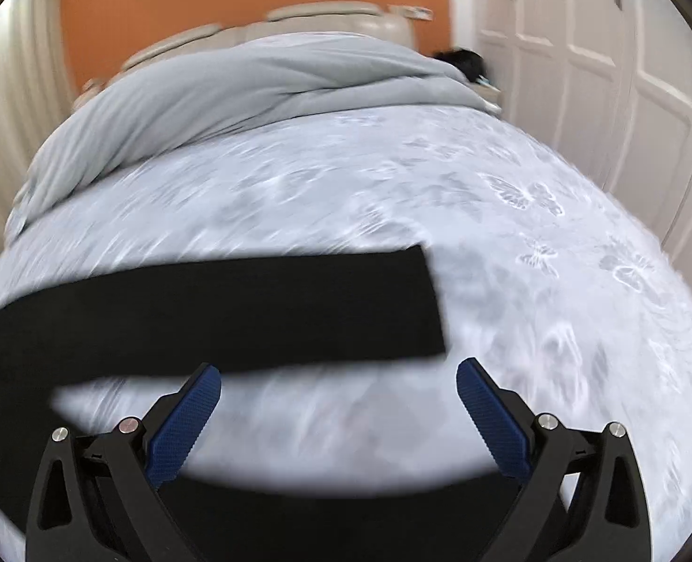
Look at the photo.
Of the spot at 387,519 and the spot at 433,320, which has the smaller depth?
spot at 387,519
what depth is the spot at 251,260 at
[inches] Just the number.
10.6
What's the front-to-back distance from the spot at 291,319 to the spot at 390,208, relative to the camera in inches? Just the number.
4.7
